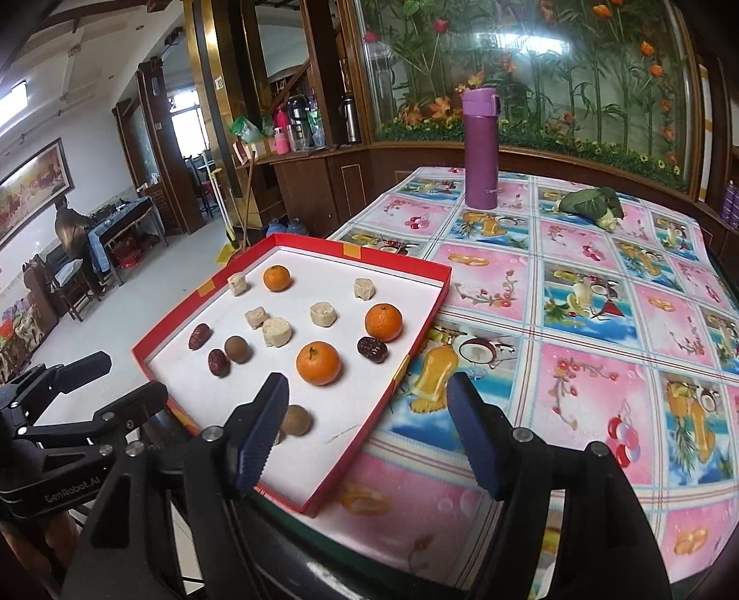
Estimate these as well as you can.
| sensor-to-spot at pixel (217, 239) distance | 2.713m. |
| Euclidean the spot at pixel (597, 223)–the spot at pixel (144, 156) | 4.975m. |
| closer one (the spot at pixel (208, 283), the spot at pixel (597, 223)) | The spot at pixel (208, 283). |
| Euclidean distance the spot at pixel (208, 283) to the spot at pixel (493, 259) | 0.365m. |
